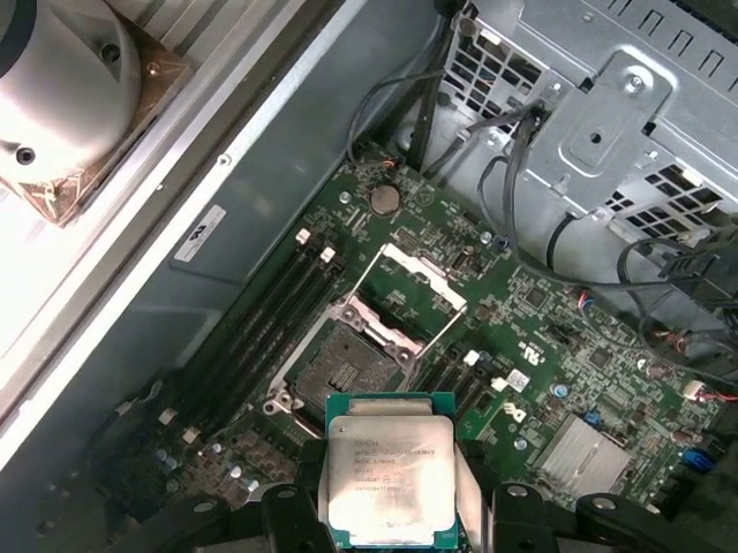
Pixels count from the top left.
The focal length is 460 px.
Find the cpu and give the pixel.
column 390, row 477
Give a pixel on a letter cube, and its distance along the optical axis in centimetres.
I can't tell, because I don't see any letter cube.
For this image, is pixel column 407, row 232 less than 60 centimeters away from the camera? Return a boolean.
true
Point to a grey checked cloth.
There isn't a grey checked cloth in this view.
